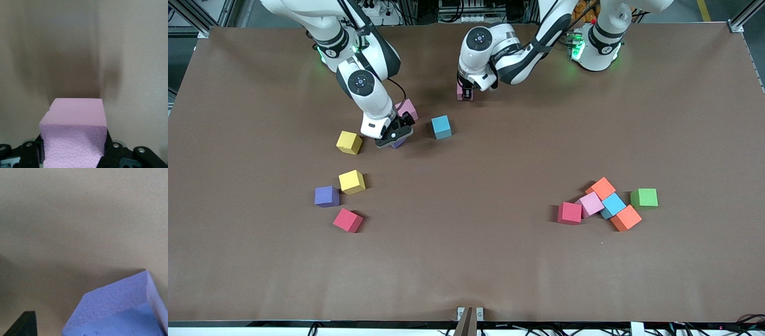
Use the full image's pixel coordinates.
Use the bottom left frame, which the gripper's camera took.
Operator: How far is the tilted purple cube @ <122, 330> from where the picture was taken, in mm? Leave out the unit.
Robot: 131
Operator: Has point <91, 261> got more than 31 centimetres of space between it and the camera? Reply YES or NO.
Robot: NO
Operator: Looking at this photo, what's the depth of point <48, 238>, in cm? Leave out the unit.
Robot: 19.5
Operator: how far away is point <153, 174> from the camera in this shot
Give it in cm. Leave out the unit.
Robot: 16.5
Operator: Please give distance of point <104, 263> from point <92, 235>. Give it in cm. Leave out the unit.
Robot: 2.6
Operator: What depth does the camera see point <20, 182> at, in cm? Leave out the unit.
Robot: 18.8
